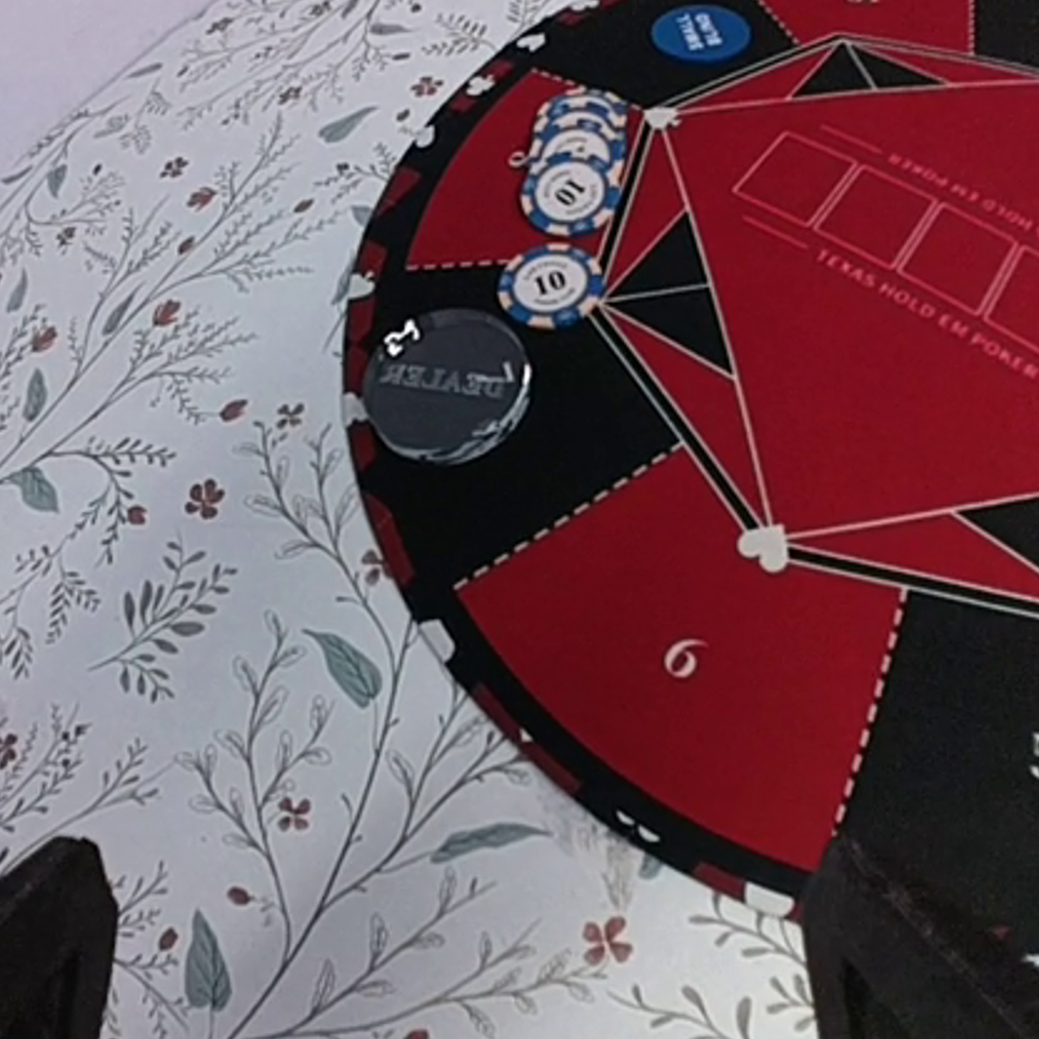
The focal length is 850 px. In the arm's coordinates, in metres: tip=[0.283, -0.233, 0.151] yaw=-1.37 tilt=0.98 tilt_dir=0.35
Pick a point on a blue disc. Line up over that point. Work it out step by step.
Blue disc: pixel (698, 31)
Going straight down, the gripper lands at: (576, 896)
Error right in the image ≈ 0.091 m
Error up in the image ≈ 0.365 m
Image right, in the arm's axes = (cos(yaw), sin(yaw)) = (cos(-1.37), sin(-1.37)) = (0.199, -0.980)
Image up, in the arm's axes = (-sin(yaw), cos(yaw)) = (0.980, 0.199)
Move = error right × image right + error up × image up = 0.091 × (0.199, -0.980) + 0.365 × (0.980, 0.199) = (0.376, -0.017) m
Goal = tip + move = (0.283, -0.233) + (0.376, -0.017) = (0.659, -0.250) m
Length of the move = √(0.376² + (-0.017)²) = 0.376 m
Lined up before moving (within 0.02 m)? 0.376 ≥ 0.02, so no
